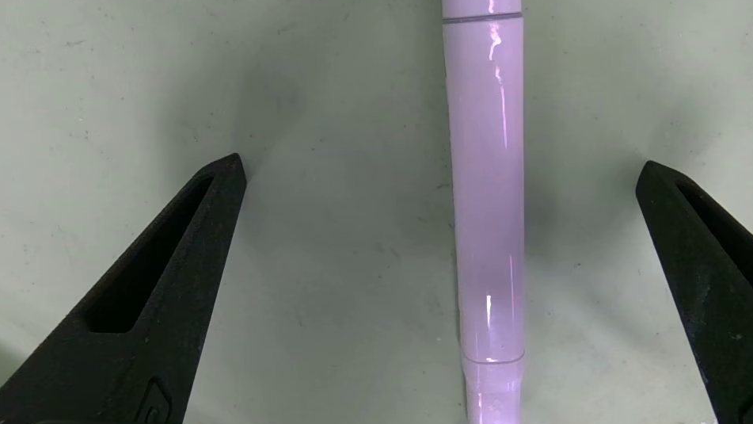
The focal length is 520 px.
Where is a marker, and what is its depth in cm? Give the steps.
Pixel: (484, 192)
Edge pixels: (452, 191), (524, 190)
Size in pixels = √((524 − 452)² + (191 − 190)²) = 72 px
Physical size ≈ 1.5 cm
Distance from the camera = focal length × physical size ÷ size in pixels = 520 × 1.5 ÷ 72 = 10.8 cm
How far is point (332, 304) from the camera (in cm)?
12.3
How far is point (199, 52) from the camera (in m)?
0.10
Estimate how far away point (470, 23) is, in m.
0.09
